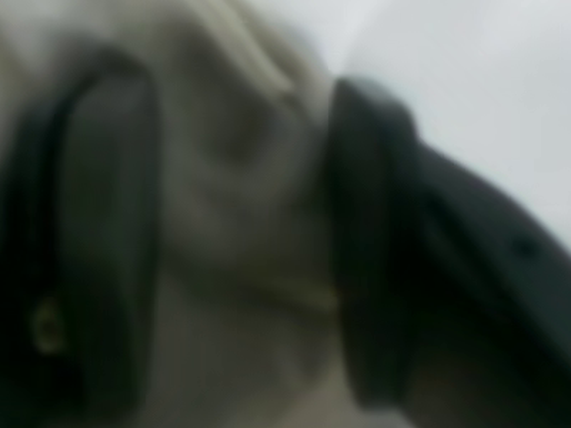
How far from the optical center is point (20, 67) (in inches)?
3.76

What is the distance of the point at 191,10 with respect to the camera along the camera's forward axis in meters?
0.098

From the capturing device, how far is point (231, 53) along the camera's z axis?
0.099m

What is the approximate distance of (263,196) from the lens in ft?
0.330

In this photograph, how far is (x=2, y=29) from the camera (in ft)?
0.310

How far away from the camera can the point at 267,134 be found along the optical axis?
0.330ft

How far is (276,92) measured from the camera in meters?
0.100
